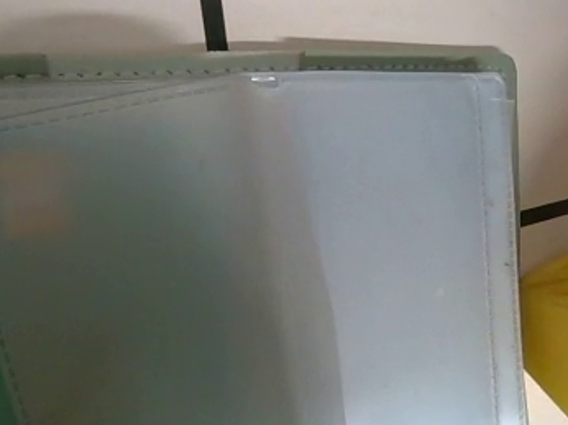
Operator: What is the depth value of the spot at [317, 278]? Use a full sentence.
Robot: The spot at [317, 278] is at a depth of 11.3 centimetres.
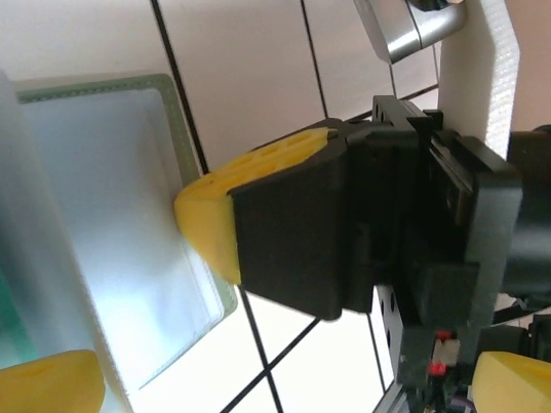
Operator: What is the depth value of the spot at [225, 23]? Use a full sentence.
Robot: The spot at [225, 23] is at a depth of 18.5 centimetres.
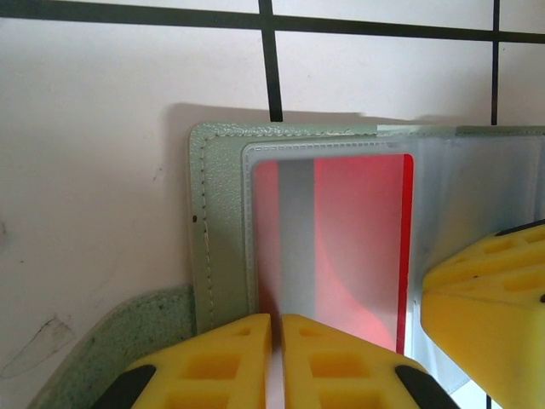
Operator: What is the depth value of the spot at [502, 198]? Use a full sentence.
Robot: The spot at [502, 198] is at a depth of 13.9 centimetres.
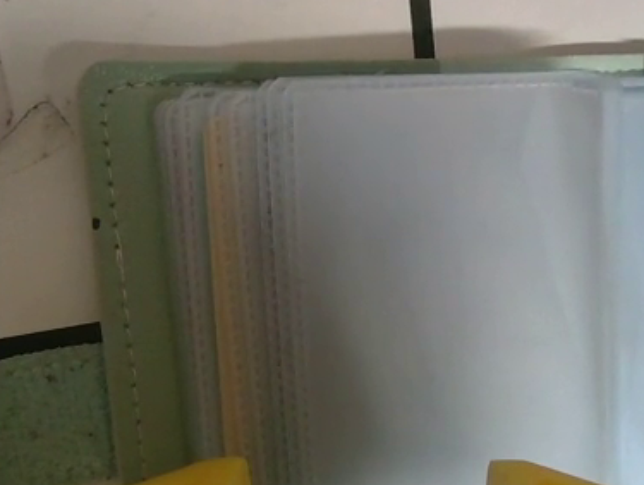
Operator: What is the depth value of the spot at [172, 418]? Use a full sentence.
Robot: The spot at [172, 418] is at a depth of 10.7 centimetres.
